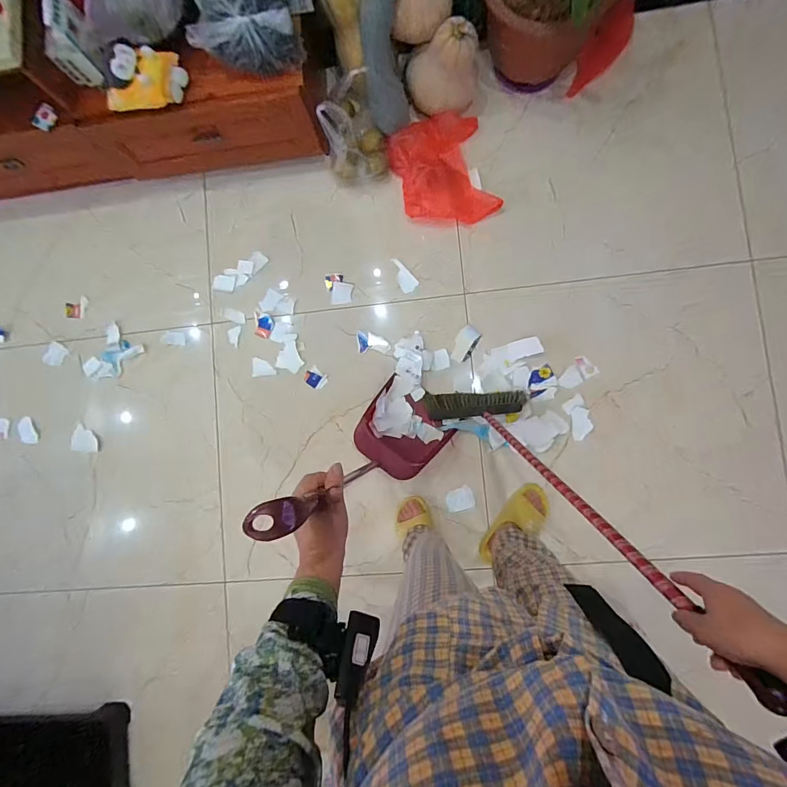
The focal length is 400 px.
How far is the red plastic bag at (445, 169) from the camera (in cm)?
116.9
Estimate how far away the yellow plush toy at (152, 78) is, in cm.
96.8
